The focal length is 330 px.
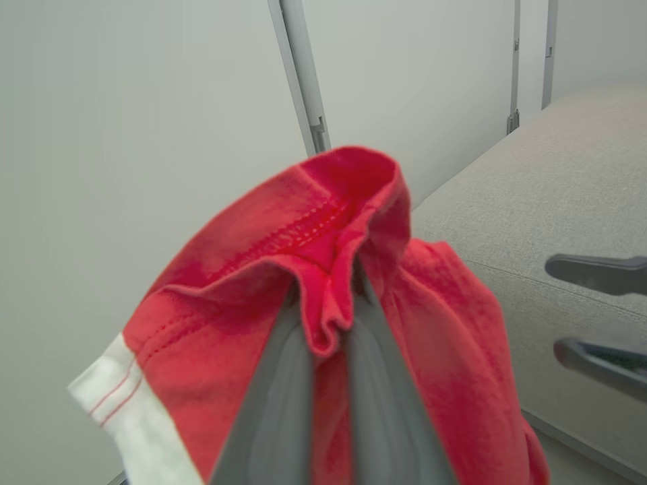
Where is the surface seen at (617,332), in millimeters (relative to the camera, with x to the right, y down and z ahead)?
(316, 98, 332)

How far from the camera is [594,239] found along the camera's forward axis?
392 millimetres

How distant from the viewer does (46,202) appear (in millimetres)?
444

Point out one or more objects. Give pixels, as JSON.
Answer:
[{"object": "red hem", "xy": [284, 235]}]

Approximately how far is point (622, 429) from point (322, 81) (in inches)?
29.45

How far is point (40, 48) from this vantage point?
0.395 m

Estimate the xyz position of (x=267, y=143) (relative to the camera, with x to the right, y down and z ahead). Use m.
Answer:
(-0.110, -0.197, 0.648)

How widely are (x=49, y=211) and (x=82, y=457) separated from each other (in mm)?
424

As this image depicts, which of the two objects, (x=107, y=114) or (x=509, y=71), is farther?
(x=509, y=71)

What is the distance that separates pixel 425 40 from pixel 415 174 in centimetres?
38.2

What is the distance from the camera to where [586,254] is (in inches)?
15.01

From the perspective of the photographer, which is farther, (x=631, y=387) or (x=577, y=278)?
(x=577, y=278)

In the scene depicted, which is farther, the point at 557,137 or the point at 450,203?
the point at 557,137

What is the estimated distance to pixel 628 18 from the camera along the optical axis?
3.100 feet

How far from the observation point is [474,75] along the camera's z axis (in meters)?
1.117

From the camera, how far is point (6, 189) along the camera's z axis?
0.413 m

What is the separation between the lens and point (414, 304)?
0.371ft

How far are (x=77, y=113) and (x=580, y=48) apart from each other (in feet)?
5.090
